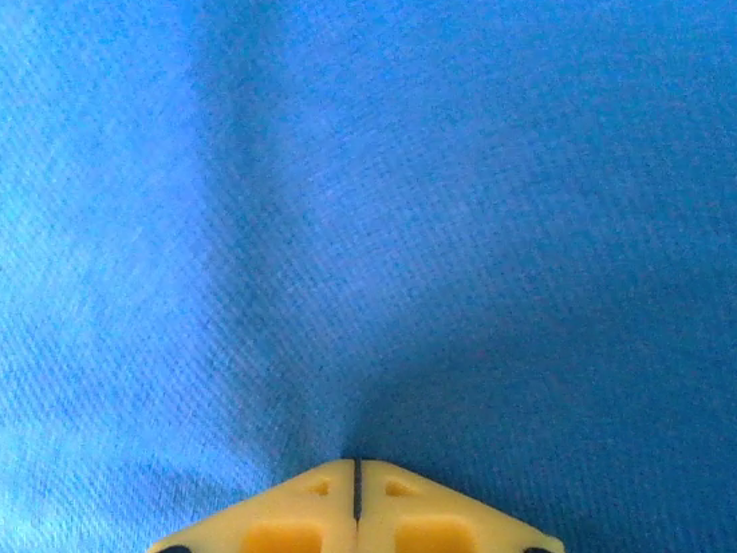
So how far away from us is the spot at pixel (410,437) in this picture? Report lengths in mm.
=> 91 mm
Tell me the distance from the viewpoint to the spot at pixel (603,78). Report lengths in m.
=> 0.07 m
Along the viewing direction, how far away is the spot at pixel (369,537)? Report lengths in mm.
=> 65 mm
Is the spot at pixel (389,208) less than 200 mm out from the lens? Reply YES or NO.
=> YES
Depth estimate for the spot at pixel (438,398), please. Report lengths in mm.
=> 89 mm
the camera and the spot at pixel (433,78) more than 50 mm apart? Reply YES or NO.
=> YES
